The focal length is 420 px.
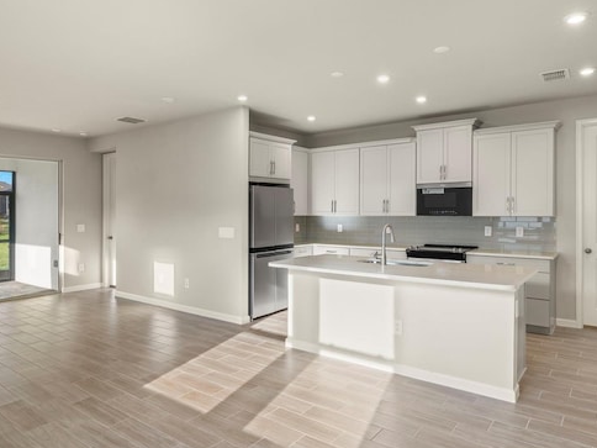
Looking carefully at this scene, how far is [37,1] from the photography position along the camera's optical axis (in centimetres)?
256

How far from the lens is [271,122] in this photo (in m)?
6.35

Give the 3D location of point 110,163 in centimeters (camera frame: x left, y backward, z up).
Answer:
(347, -766, 112)

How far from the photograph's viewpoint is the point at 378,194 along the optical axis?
6.31 meters

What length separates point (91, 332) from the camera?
16.0ft

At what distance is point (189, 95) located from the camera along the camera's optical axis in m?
4.71

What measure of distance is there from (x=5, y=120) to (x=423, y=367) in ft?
20.7

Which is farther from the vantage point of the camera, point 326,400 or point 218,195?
point 218,195

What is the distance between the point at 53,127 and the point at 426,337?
20.3 feet

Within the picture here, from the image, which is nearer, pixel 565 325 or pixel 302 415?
pixel 302 415

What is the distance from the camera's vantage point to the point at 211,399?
3.17m

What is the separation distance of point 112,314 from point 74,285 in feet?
7.04

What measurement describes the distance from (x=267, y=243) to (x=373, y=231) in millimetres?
1984

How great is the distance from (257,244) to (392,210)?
208 centimetres

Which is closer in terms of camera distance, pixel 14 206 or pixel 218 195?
pixel 218 195

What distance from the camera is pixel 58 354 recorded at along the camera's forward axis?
13.6 ft

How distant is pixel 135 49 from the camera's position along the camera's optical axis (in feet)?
11.0

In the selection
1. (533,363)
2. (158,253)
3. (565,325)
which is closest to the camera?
(533,363)

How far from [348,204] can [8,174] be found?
544 centimetres

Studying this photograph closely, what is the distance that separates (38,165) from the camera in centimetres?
696

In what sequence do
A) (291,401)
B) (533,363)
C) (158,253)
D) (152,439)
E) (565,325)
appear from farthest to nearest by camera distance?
(158,253)
(565,325)
(533,363)
(291,401)
(152,439)

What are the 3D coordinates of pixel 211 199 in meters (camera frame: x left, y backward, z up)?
(1.16, -5.59, 0.33)

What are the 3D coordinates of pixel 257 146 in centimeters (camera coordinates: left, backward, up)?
(54, -549, 102)
